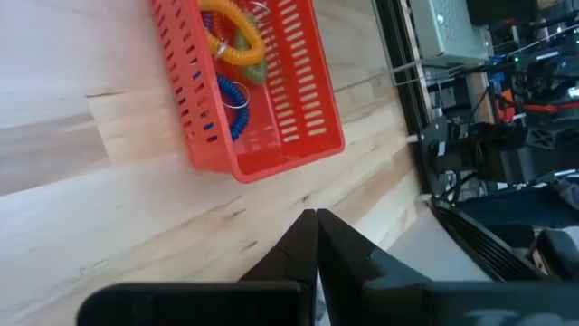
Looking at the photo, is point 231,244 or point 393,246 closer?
point 231,244

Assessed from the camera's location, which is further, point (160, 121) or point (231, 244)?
point (231, 244)

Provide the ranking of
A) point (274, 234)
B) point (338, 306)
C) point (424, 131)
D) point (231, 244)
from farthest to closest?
point (424, 131), point (274, 234), point (231, 244), point (338, 306)

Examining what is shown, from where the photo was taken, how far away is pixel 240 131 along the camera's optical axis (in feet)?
0.710

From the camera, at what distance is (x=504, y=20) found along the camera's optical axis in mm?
313

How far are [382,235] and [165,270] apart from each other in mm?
290

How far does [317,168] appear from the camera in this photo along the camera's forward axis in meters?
0.299

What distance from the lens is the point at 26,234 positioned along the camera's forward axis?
12.7 centimetres

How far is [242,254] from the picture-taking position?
21.3 cm

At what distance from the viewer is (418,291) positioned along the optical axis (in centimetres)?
3.9

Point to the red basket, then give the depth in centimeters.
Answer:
(262, 91), 24.8 centimeters

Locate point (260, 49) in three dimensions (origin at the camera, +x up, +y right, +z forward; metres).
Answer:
(0.083, -0.022, 0.209)

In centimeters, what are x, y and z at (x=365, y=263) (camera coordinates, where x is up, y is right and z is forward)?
(-2.1, 1.6, 6.4)

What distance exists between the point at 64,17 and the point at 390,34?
479mm

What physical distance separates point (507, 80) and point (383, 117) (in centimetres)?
168.0

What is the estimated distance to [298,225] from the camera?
0.087m

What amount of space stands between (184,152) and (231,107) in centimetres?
4.8

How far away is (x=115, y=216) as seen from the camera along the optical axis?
0.155 m
